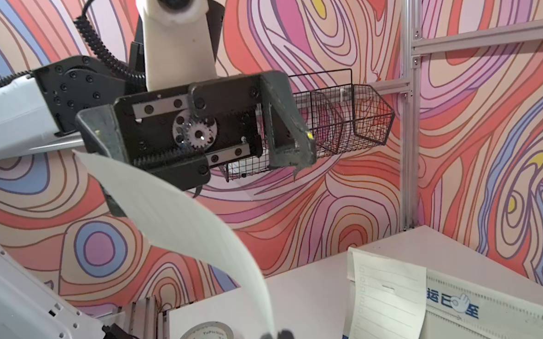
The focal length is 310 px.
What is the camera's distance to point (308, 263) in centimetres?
85.1

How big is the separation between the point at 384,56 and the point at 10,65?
80.2 cm

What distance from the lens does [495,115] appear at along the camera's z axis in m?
0.647

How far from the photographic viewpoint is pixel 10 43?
0.556 metres

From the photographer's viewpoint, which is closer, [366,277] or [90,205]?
[366,277]

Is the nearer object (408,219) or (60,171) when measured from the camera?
(60,171)

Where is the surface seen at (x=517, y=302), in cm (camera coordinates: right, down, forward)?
(18.1, 9.1, 22.0)

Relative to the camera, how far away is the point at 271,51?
709 mm

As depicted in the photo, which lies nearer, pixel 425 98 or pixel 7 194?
pixel 7 194

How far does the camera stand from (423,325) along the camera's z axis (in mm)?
273

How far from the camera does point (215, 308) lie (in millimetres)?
665

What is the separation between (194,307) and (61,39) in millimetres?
555

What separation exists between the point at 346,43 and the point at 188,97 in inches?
25.27

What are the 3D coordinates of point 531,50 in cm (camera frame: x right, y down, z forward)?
(48.7, -20.8, 56.4)

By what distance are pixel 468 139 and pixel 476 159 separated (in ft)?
0.156

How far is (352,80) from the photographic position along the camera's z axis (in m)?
0.781

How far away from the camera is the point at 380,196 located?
0.886 meters

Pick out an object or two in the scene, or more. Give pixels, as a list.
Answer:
- receipt [188,221]
